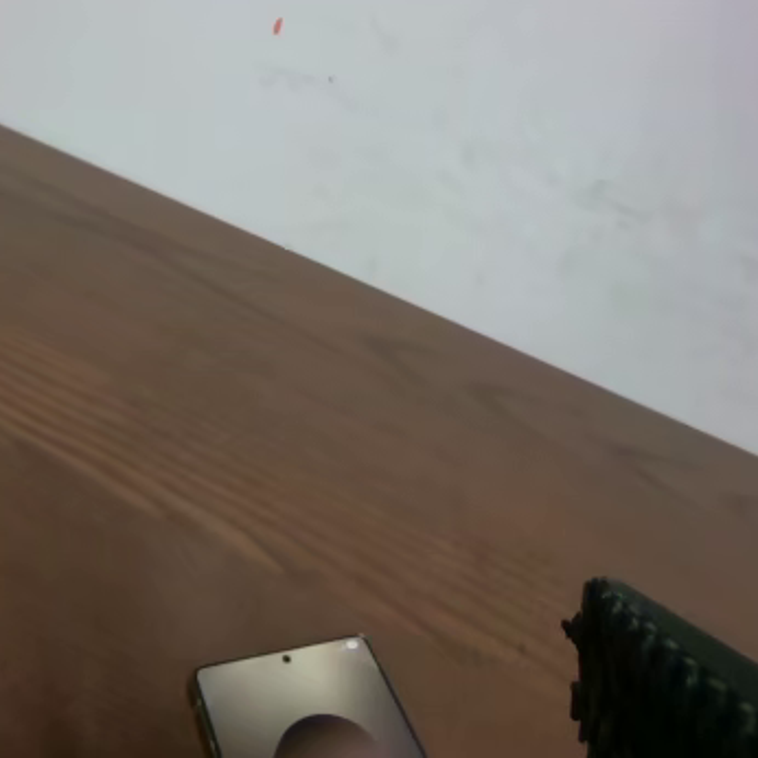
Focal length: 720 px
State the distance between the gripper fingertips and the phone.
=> 18 centimetres.
